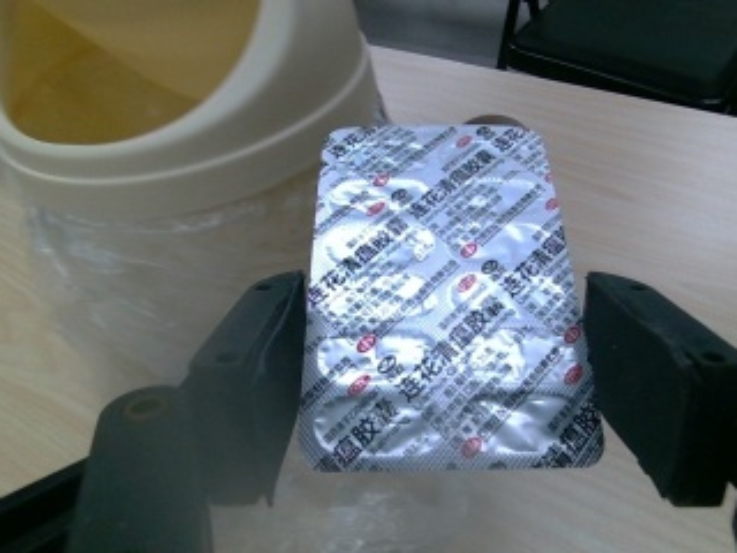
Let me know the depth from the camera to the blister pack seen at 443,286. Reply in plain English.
I'd say 0.091 m.
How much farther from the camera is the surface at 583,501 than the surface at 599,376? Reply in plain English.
That's about 0.119 m.
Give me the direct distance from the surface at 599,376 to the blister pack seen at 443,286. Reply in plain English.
Roughly 0.031 m in a straight line.
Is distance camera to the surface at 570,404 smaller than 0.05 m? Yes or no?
No.
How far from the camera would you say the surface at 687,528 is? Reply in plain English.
The camera is 0.190 m from the surface at 687,528.
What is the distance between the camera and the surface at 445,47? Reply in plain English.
Somewhere near 1.464 m.
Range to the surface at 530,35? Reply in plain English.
The surface at 530,35 sits about 0.889 m away.
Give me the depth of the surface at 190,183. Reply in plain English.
I'd estimate 0.146 m.
